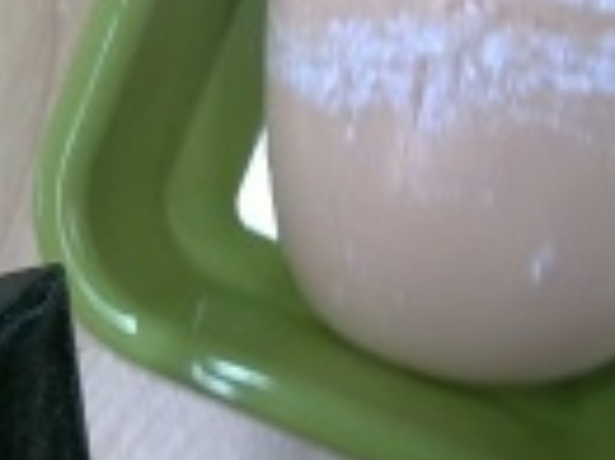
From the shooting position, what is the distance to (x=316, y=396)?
0.400ft

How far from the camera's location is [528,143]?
0.110 m

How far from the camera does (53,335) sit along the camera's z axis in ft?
0.304

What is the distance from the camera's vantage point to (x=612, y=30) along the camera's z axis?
0.108 metres

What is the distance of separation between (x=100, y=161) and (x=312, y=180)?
0.026 meters

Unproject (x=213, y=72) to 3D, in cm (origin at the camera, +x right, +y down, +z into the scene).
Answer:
(-1.2, -2.1, 14.5)

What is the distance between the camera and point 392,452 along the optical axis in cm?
12.0

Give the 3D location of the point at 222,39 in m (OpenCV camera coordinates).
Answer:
(-0.011, -0.026, 0.144)

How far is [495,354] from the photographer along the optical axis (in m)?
0.118

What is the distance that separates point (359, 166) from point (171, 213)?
0.037m

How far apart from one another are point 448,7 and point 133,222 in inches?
1.95

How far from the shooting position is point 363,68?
0.114 m

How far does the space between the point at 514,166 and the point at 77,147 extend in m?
0.050

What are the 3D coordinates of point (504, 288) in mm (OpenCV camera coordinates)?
(22, 7, 113)

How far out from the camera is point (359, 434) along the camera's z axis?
0.121m

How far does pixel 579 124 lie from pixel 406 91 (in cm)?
1.9

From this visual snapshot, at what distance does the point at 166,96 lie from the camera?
0.136 meters
